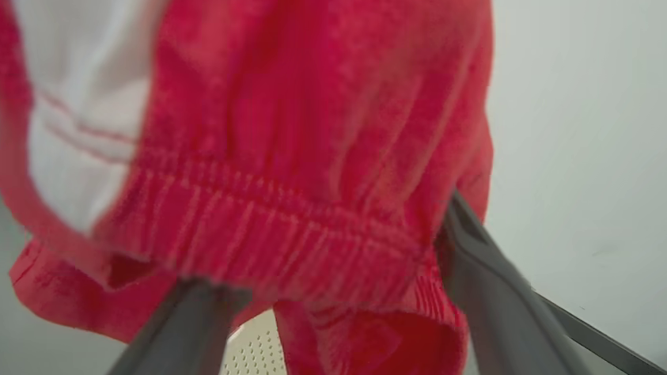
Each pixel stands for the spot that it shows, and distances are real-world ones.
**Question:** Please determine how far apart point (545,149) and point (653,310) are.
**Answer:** 24.0 cm

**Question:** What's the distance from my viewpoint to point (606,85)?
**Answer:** 41.6 cm

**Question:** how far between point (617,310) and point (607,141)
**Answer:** 24.1 cm

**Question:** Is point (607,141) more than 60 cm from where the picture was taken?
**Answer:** nope

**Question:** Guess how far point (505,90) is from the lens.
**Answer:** 50.4 cm

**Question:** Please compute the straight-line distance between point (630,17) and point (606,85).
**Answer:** 7.2 cm

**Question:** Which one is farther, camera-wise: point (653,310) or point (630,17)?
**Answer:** point (653,310)

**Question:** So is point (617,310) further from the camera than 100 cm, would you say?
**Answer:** nope

